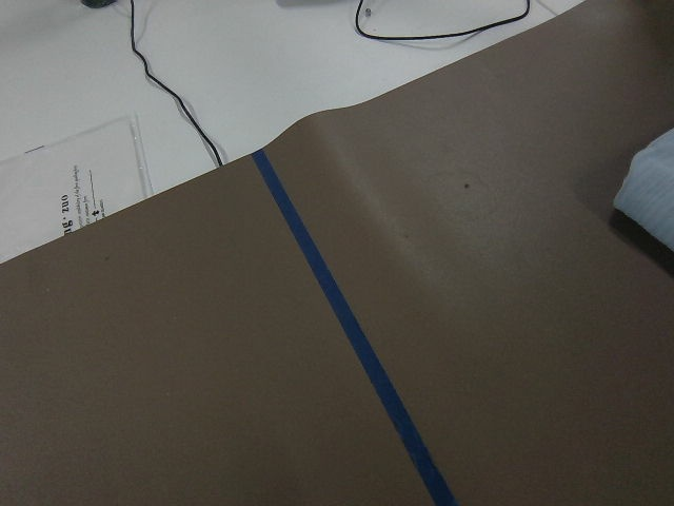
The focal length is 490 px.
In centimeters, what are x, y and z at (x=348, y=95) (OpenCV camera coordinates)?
(1.2, -18.6, 57.0)

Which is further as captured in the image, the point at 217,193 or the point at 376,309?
the point at 217,193

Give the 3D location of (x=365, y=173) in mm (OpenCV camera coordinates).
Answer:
(21, -62, 370)

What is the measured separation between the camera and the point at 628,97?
373 millimetres

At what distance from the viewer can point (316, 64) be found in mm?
605

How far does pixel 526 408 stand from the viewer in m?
0.269

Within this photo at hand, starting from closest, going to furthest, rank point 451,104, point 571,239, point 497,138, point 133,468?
point 133,468, point 571,239, point 497,138, point 451,104

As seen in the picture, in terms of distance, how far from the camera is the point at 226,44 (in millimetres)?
650

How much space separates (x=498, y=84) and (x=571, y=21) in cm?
10.0

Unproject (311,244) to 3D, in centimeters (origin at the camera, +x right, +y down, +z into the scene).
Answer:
(-1.8, -0.8, 34.3)

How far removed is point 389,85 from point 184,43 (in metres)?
0.297

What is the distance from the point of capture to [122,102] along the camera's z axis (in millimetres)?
615

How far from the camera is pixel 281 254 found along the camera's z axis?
1.126 ft

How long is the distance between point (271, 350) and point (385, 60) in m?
0.423

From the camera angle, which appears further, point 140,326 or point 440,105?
point 440,105

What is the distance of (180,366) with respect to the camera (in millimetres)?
310

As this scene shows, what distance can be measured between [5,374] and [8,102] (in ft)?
1.579

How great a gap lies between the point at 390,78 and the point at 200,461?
18.18 inches

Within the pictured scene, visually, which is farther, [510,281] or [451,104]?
[451,104]

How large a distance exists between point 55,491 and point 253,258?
0.181 meters

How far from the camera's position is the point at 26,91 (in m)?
0.655

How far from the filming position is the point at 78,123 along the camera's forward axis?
0.606 m

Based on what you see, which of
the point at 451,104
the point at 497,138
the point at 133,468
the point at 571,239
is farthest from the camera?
the point at 451,104
